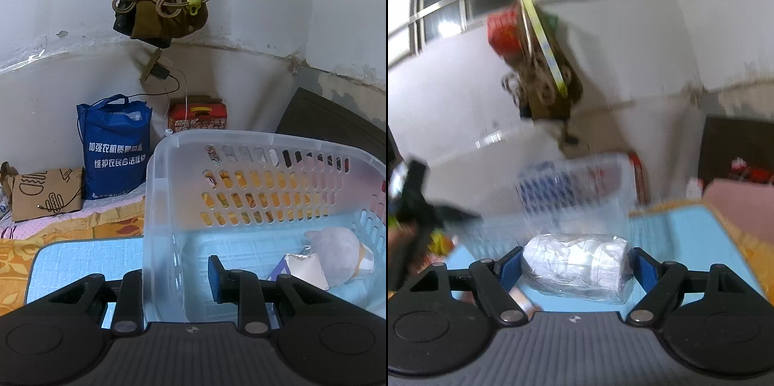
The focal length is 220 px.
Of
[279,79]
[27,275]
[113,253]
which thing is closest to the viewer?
[113,253]

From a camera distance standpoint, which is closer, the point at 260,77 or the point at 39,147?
the point at 39,147

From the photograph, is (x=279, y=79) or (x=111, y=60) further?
(x=279, y=79)

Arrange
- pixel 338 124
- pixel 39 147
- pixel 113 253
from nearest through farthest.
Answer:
pixel 113 253, pixel 39 147, pixel 338 124

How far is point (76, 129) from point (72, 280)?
0.69 meters

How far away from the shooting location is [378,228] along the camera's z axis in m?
0.20

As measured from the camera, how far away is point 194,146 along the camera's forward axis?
0.19 meters

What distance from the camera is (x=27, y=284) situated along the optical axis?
0.598 feet

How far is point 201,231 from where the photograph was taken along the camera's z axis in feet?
0.82

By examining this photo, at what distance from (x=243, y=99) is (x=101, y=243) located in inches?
38.34

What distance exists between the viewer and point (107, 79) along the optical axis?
0.67m

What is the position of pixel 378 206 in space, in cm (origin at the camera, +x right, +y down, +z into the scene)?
(22.8, 1.1, 20.0)

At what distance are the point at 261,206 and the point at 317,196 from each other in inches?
3.06

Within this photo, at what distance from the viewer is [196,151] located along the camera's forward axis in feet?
0.63

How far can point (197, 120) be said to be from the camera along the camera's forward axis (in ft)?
2.94

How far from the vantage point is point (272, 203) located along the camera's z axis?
0.795ft

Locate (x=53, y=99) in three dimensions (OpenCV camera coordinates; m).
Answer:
(-0.482, -0.336, 0.609)

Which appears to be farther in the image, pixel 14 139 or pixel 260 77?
pixel 260 77

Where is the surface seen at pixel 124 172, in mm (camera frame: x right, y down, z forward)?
(-239, -75, 746)

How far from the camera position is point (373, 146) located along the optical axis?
2.328 ft

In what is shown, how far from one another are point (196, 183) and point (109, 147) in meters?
0.56

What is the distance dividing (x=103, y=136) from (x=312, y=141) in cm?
63.0

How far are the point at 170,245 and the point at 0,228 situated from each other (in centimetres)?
76.2
